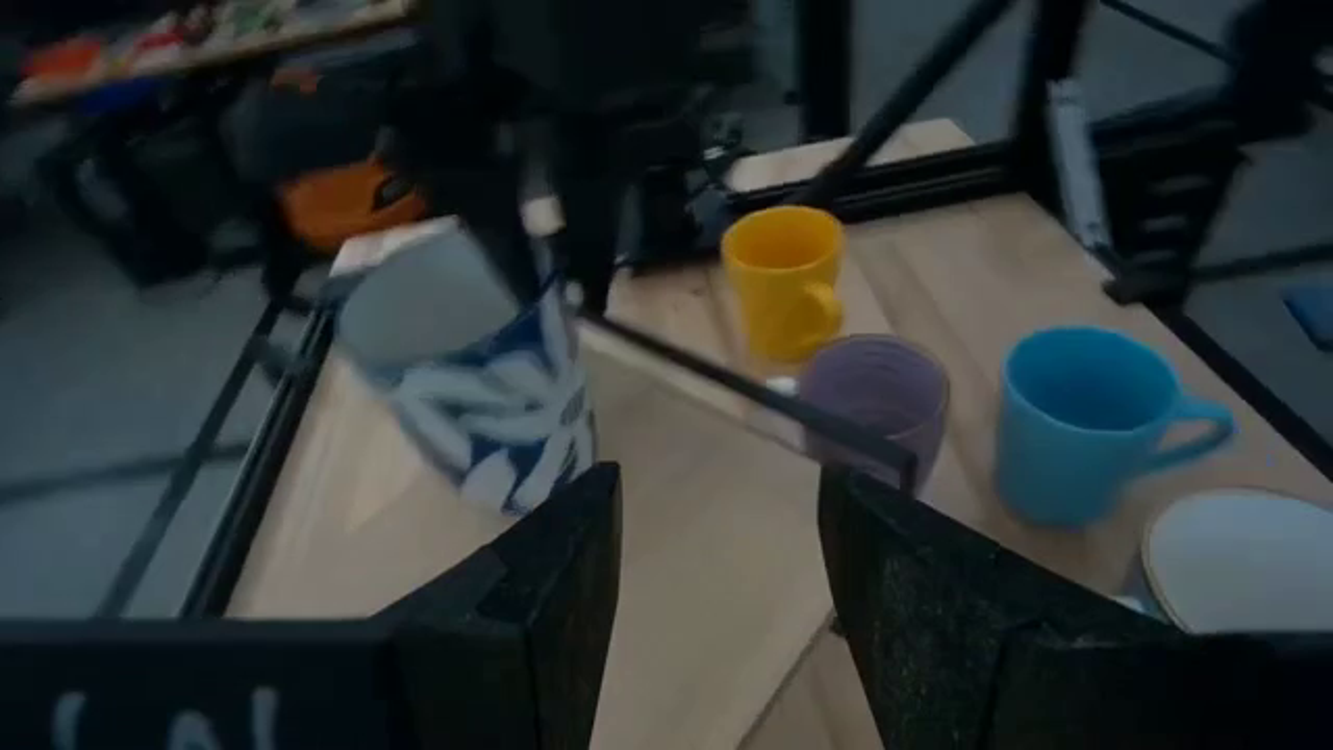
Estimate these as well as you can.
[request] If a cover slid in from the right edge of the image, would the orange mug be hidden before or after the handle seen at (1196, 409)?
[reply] after
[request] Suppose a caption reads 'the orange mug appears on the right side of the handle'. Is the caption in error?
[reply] yes
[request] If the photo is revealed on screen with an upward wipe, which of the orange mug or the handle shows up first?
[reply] the handle
